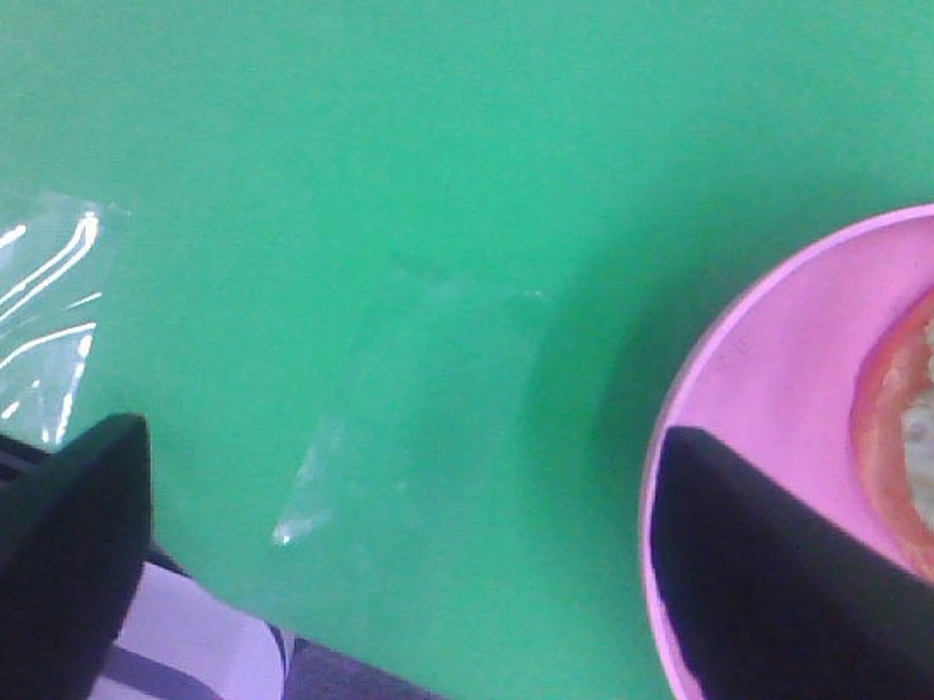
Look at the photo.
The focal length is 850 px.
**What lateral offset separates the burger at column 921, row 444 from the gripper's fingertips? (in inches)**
right: 5.5

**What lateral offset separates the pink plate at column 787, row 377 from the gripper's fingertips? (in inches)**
right: 4.9

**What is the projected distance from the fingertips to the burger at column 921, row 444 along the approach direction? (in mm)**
95

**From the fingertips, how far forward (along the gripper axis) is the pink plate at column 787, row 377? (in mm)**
143

